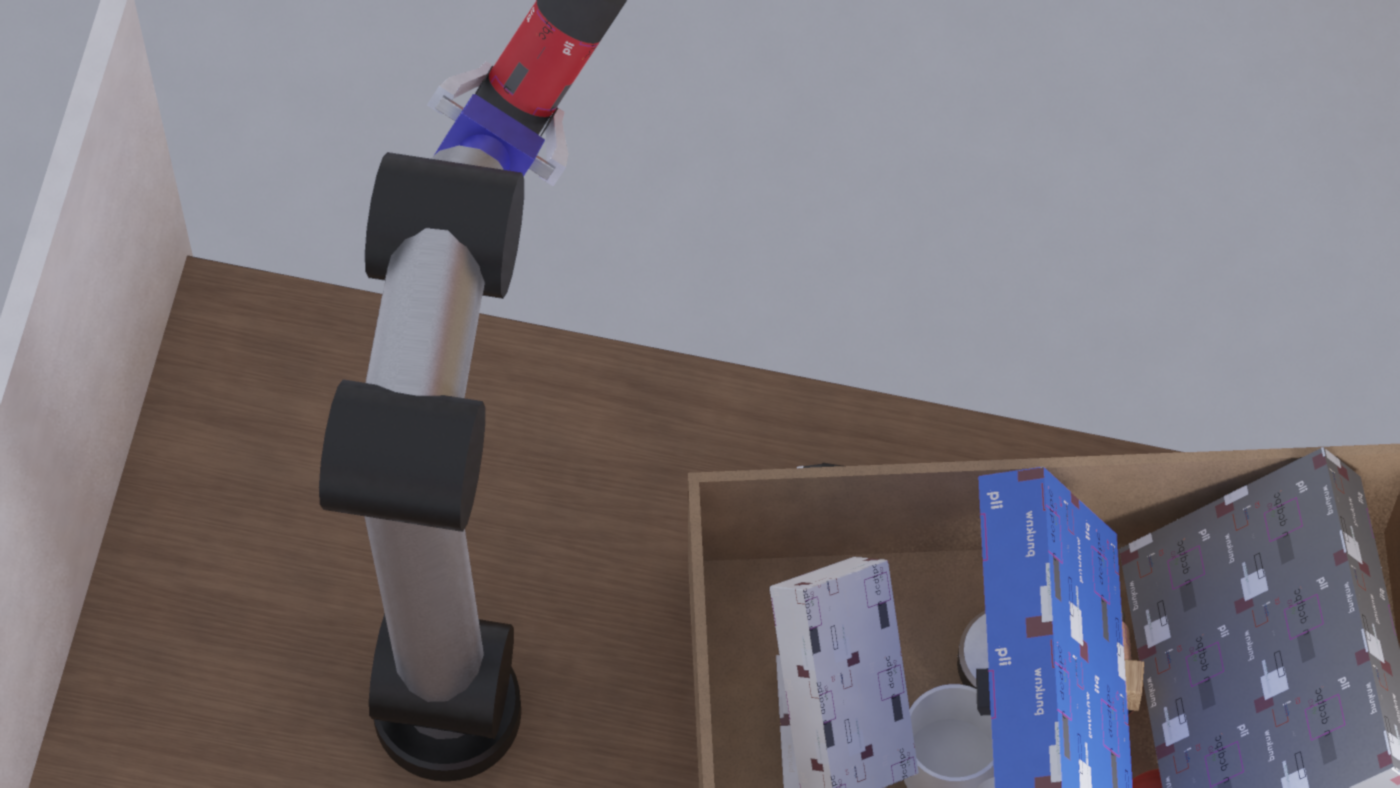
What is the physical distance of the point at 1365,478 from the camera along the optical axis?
358.6 cm

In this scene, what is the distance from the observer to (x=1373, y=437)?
4.526 metres

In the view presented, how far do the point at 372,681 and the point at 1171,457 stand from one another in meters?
0.673

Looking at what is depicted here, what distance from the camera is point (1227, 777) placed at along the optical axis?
135.43 inches

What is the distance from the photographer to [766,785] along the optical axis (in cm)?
359.6

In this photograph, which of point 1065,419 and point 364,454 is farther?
point 1065,419

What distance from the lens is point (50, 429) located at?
11.240ft

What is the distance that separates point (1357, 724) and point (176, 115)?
177.6cm

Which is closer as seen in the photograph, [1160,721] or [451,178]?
[451,178]

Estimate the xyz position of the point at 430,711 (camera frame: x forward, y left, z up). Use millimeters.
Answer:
(3503, 217, -256)

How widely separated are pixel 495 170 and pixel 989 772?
68.3 cm

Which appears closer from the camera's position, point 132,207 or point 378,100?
point 132,207

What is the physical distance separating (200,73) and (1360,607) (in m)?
1.733

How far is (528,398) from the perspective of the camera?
3747mm

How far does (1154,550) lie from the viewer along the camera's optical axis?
3589mm

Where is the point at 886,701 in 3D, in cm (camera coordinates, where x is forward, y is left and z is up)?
(348.2, -14.9, -24.6)

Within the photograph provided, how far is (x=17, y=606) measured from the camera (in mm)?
3433
